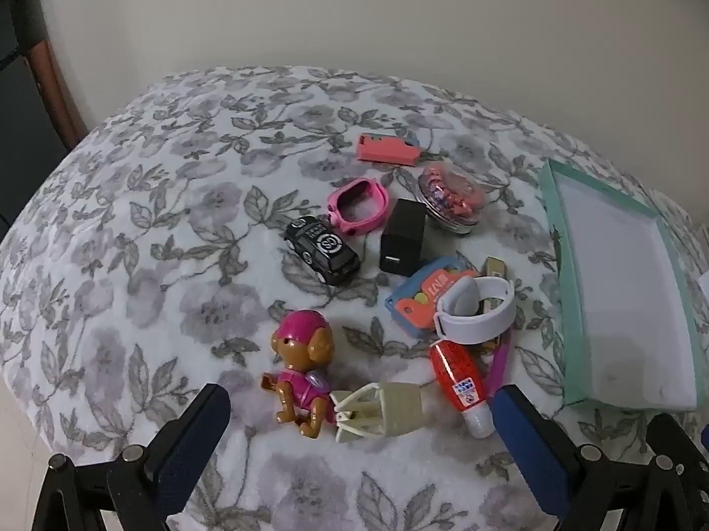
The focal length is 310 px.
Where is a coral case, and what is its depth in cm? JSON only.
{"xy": [386, 148], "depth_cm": 31.0}
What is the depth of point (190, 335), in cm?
22.3
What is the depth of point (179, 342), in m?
0.22
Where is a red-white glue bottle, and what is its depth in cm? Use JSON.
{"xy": [459, 386], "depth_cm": 19.6}
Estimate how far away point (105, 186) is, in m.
0.31
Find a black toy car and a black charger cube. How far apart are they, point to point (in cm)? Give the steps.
Black toy car: at (323, 249), depth ≈ 23.2 cm
Black charger cube: at (404, 237), depth ≈ 22.1 cm
Difference across the image ≈ 6.0 cm
Depth difference = 23.2 - 22.1 = 1.1 cm
Straight-line distance = √(difference across the image² + depth difference²) = √(6.0² + 1.1²) = 6.1 cm
